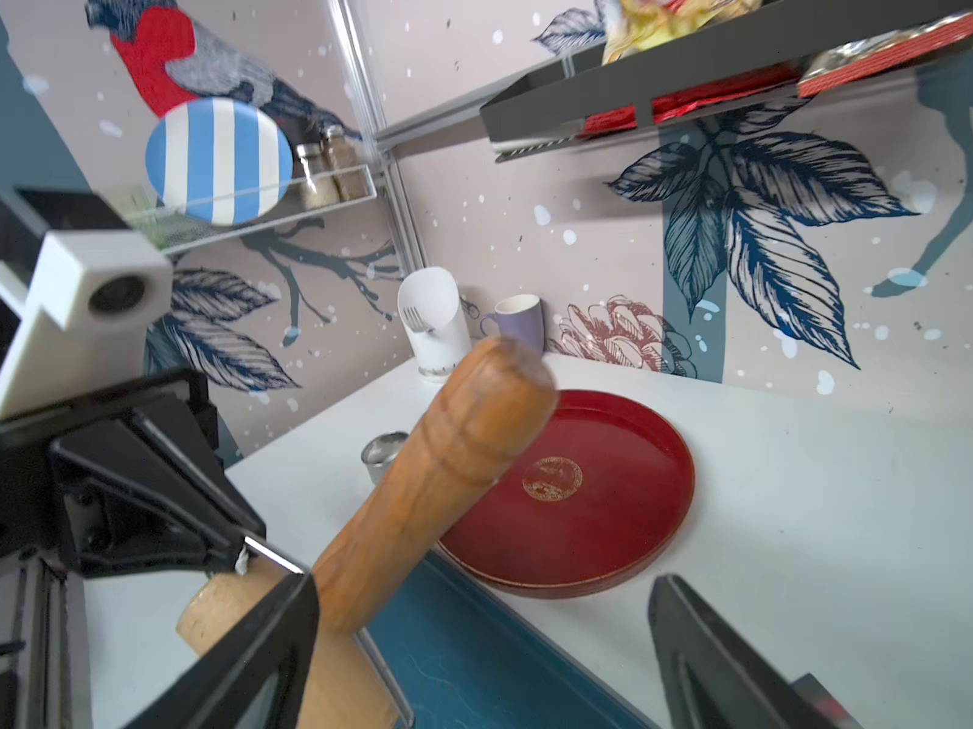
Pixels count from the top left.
Query: How big is the sideways gap from the hand to the wooden rolling pin at [492, 408], and which way in mm?
Result: right: 1
Query: In the end effector frame, what up/down move lines me up with the wooden rolling pin at [492, 408] in mm?
Result: up: 32
Query: How far forward must the end effector still travel before its fingertips draw level with the wooden rolling pin at [492, 408] in mm?
Result: 23
